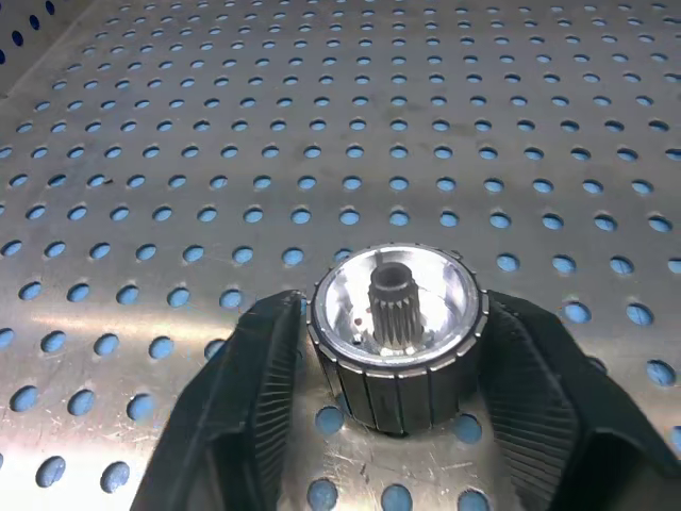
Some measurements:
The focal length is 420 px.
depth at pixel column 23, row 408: 10.6 cm
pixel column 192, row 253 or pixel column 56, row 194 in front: pixel column 192, row 253
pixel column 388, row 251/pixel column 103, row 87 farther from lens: pixel column 103, row 87
